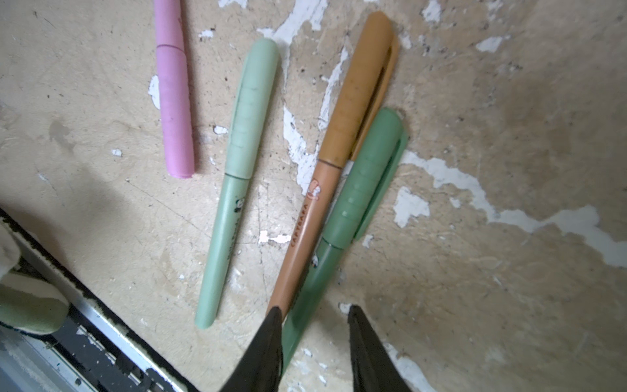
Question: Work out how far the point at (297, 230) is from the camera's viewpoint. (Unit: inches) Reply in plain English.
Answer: In this image, the depth of the point at (297, 230) is roughly 4.0 in.

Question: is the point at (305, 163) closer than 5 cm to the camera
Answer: nope

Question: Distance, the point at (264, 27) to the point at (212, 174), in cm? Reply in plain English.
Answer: The distance of the point at (264, 27) from the point at (212, 174) is about 7.2 cm.

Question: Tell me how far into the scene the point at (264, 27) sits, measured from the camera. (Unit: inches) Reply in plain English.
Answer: Looking through the camera, the point at (264, 27) is about 4.1 in away.

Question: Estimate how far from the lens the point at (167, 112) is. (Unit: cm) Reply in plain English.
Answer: From the lens, the point at (167, 112) is about 10.7 cm away.

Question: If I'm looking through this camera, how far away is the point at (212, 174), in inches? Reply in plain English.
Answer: The distance from the camera to the point at (212, 174) is 4.6 in.

